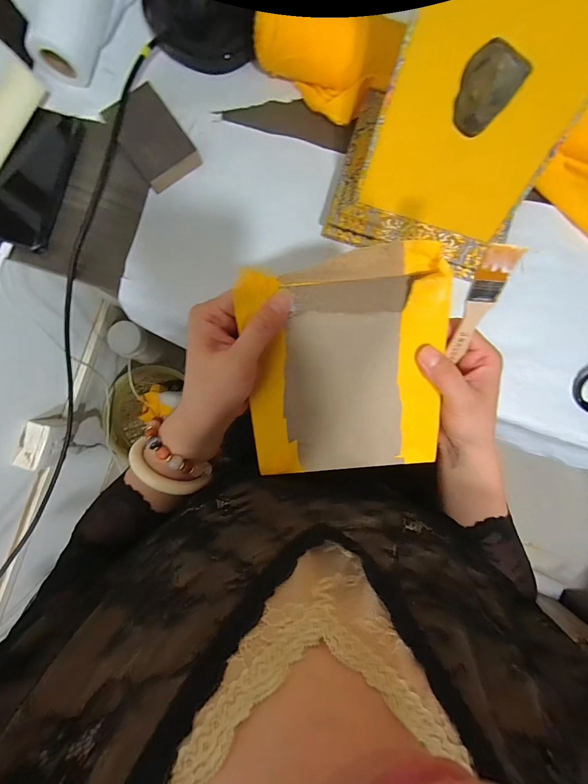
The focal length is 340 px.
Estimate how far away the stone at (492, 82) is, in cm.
28.6
